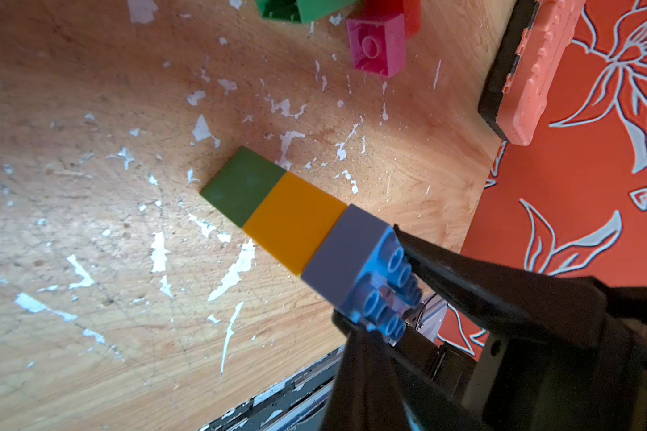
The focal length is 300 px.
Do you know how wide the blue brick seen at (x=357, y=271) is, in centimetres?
3.3 cm
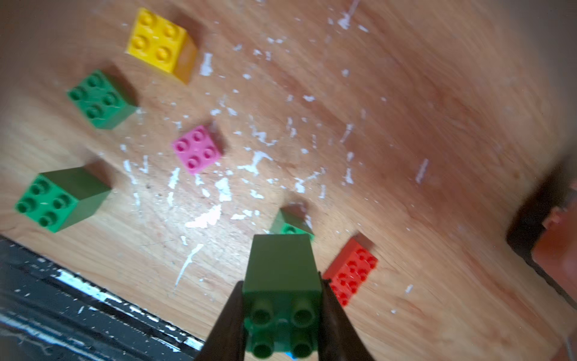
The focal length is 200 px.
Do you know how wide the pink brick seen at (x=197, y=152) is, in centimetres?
3.2 cm
